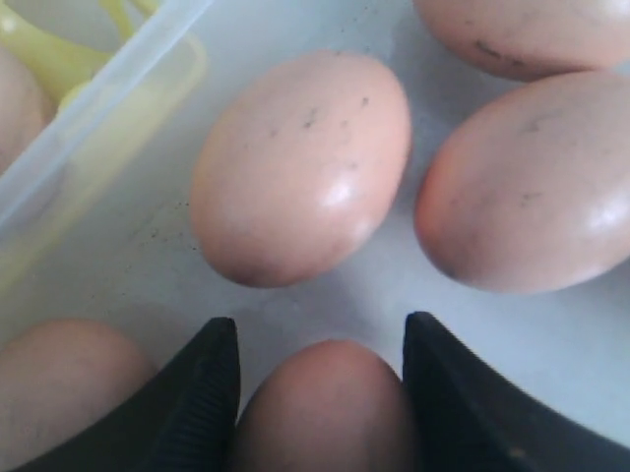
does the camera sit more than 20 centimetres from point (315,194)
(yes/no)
no
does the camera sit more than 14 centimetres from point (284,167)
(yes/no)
no
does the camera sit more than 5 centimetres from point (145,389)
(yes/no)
yes
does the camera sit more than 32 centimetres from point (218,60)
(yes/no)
no
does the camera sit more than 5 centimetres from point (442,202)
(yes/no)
yes
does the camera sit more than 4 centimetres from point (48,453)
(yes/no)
yes
